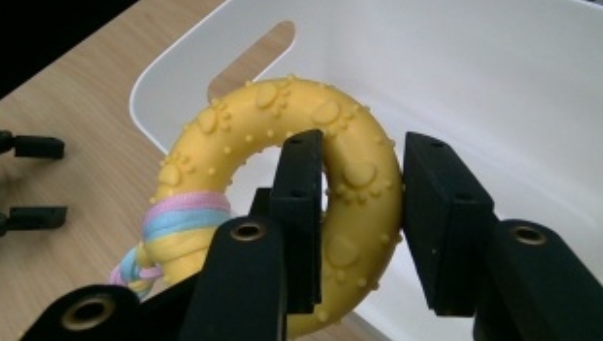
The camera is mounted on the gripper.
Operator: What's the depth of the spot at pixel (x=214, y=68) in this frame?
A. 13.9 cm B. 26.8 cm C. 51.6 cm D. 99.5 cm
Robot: B
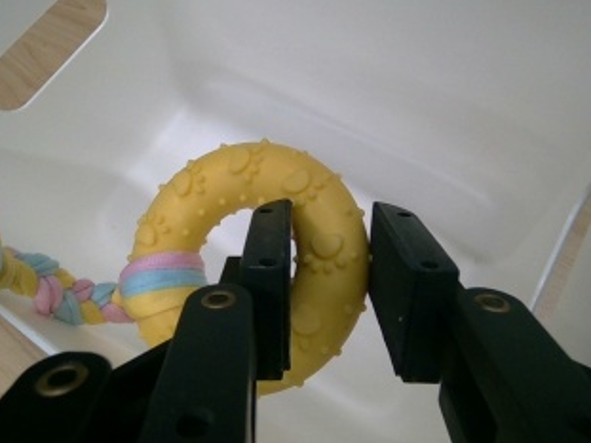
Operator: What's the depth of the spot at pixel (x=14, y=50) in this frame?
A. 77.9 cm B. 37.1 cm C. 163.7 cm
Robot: B
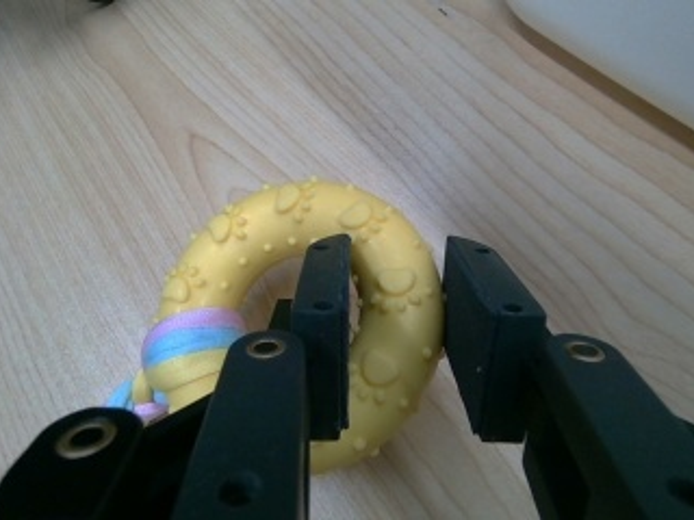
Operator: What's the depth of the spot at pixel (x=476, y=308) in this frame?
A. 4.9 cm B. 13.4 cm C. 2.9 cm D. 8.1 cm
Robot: D
